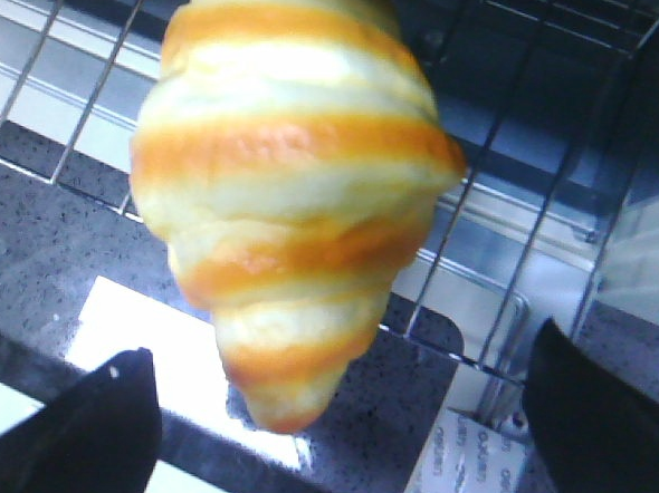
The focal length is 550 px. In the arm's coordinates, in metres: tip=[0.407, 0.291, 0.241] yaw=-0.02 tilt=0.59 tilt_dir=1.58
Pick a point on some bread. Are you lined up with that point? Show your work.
Bread: at (293, 193)
Spot straight below the gripper: (344, 383)
Error right in the image ≈ -0.009 m
Error up in the image ≈ 0.040 m
Image right, in the arm's axes = (cos(yaw), sin(yaw)) = (cos(-0.02), sin(-0.02)) = (1.000, -0.020)
Image up, in the arm's axes = (-sin(yaw), cos(yaw)) = (0.020, 1.000)
Move = error right × image right + error up × image up = -0.009 × (1.000, -0.020) + 0.040 × (0.020, 1.000) = (-0.008, 0.040) m
New position = tip + move = (0.407, 0.291) + (-0.008, 0.040) = (0.399, 0.331) m
Length of the move = √((-0.008)² + 0.040²) = 0.041 m
Lined up (within 0.02 m)? 0.041 ≥ 0.02, so no
